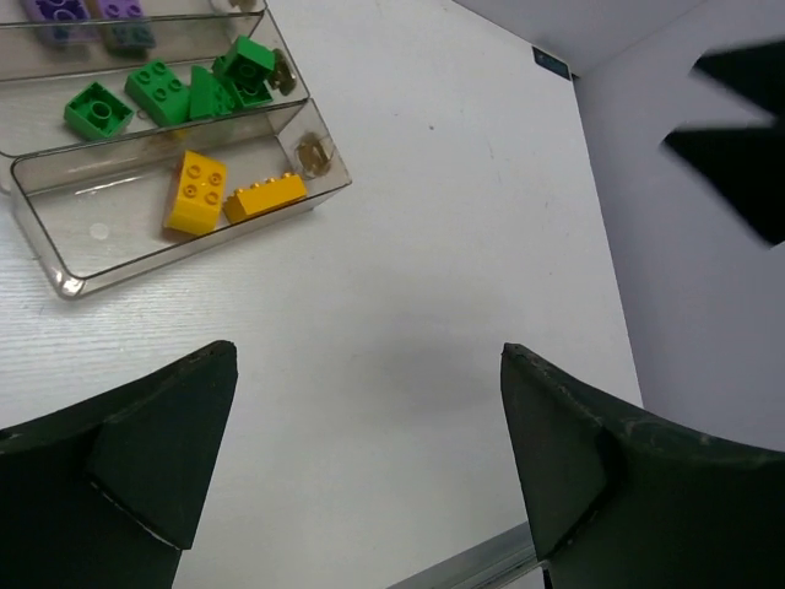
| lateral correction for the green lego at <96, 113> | Left. |
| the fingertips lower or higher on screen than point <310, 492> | Higher. |
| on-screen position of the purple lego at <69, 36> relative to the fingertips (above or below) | Above. |
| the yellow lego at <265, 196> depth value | 39.7 cm. |
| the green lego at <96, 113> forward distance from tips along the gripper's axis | 24.2 cm. |
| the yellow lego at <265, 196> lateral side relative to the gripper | Left. |
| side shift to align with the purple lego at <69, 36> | 20.6 cm left. |
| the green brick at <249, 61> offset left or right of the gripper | 10.7 cm left. |
